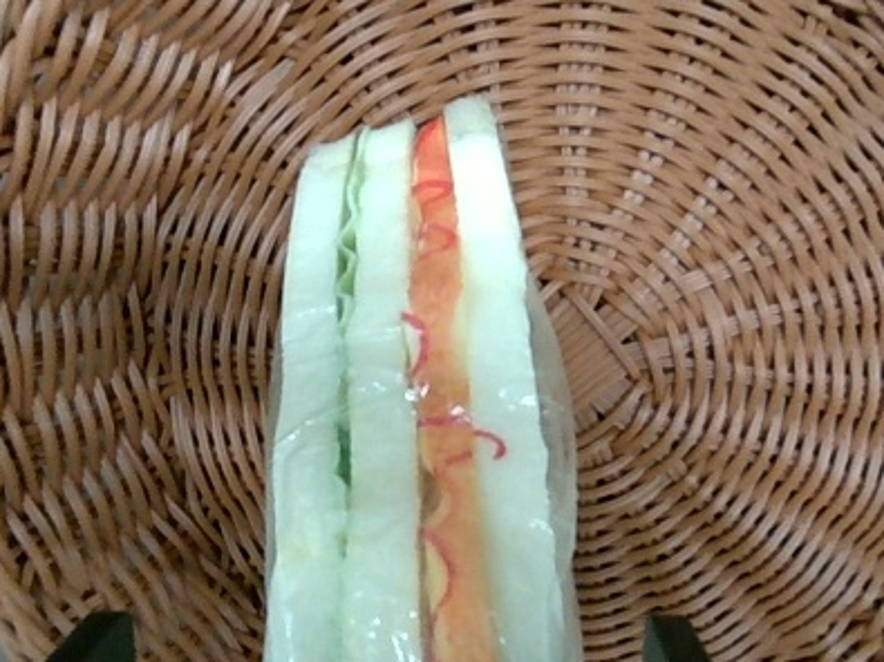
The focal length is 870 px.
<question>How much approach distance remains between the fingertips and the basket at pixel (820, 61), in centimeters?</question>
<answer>6.5 cm</answer>
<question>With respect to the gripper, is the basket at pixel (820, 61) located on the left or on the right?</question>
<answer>Right</answer>
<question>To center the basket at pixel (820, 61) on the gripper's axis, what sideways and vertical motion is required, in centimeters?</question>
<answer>10.0 cm right, 11.3 cm up</answer>
